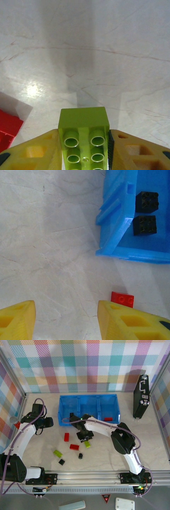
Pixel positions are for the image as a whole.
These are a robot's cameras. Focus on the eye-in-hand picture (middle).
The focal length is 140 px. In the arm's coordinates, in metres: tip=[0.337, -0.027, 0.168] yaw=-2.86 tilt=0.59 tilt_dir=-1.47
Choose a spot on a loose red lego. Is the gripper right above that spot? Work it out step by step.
Loose red lego: at (122, 299)
Spot straight below the gripper: (55, 286)
Error right in the image ≈ 0.110 m
Error up in the image ≈ -0.020 m
Image right, in the arm's axes = (cos(yaw), sin(yaw)) = (cos(-2.86), sin(-2.86)) = (-0.961, -0.278)
Image up, in the arm's axes = (-sin(yaw), cos(yaw)) = (0.278, -0.961)
Move = error right * image right + error up * image up = 0.110 * (-0.961, -0.278) + (-0.020) * (0.278, -0.961) = (-0.111, -0.011) m
Goal = tip + move = (0.337, -0.027) + (-0.111, -0.011) = (0.226, -0.038) m
Length of the move = sqrt((-0.111)^2 + (-0.011)^2) = 0.112 m
Lined up (within 0.02 m)? 0.112 >= 0.02, so no
